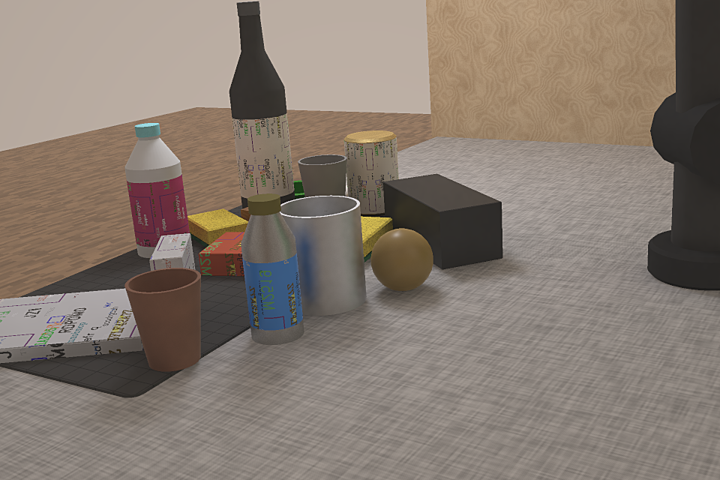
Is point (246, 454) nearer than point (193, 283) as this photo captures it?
Yes

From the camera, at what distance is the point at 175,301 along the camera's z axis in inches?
28.34

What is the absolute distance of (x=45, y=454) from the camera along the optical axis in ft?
2.06

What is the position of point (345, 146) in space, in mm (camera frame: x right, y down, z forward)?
(-20, -131, 1180)

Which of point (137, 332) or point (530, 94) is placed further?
point (530, 94)

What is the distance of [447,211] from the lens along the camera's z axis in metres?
0.93

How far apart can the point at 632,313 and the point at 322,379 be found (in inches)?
12.11

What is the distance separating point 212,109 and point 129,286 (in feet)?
20.99

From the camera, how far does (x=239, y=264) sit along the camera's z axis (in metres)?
0.97

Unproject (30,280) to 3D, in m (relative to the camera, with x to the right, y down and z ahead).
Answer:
(-1.167, 0.145, 2.984)

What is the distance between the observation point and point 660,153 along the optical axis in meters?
0.89

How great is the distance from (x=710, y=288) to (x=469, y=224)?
259mm

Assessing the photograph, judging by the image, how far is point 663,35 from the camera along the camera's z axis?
1454 millimetres

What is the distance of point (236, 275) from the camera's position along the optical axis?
97.8 centimetres

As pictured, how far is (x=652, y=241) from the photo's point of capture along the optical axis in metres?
0.90

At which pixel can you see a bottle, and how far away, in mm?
(154, 190), 1042 mm

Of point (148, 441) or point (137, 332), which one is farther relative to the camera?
point (137, 332)

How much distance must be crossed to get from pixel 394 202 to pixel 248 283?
12.81 inches
